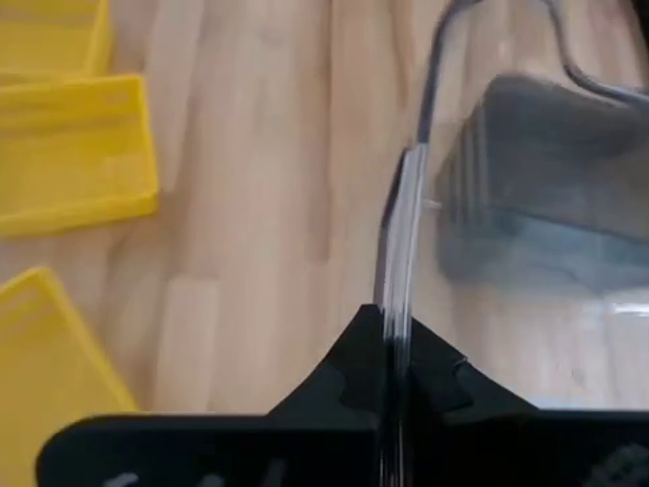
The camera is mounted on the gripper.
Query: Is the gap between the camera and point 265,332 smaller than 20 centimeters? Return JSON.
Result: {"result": false}
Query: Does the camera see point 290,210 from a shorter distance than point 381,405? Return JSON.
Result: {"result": false}
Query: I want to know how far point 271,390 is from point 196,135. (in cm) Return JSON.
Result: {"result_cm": 24.1}
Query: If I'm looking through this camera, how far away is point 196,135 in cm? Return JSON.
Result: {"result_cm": 41.7}
